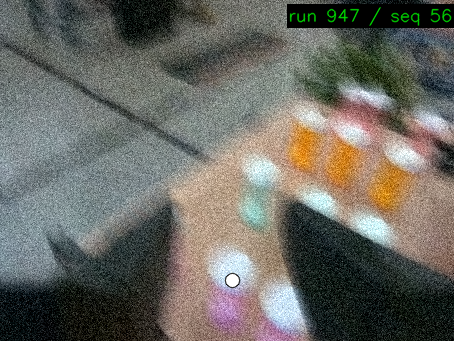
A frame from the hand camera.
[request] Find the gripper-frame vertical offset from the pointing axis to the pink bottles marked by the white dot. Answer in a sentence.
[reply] In the gripper frame, the vertical correction needed to align with the pink bottles marked by the white dot is 3.2 in down.
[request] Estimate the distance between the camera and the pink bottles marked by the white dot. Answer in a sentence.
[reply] The pink bottles marked by the white dot lies at roughly 7.8 in from the camera.
